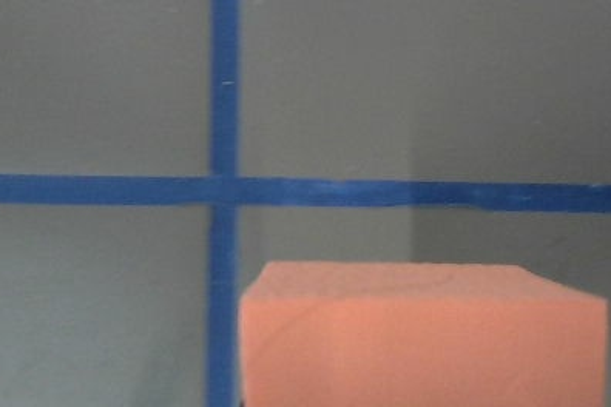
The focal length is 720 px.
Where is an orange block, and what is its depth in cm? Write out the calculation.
Position in the image: (423, 400)
Opposite edges: (244, 402), (602, 402)
Apparent size = 602 - 244 = 358 px
Real size: about 6.0 cm
Distance from the camera = focal length * real size / apparent size = 720 * 6.0 / 358 = 12.1 cm
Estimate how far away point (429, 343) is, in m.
0.119
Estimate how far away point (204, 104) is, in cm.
24.6
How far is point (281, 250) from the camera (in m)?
0.245
